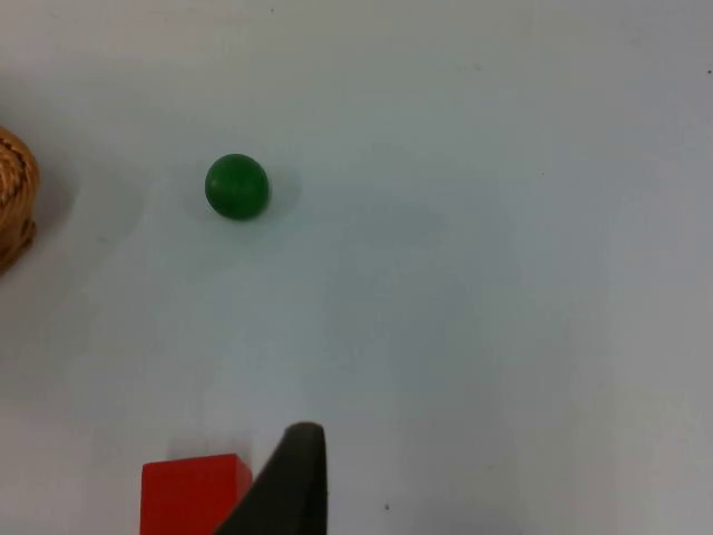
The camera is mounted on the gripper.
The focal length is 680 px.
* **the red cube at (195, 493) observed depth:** 346 mm
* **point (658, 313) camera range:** 435 mm
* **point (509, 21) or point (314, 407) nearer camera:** point (314, 407)
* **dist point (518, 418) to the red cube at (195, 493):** 190 mm
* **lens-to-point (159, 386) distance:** 427 mm
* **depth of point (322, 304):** 448 mm
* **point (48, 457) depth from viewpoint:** 409 mm
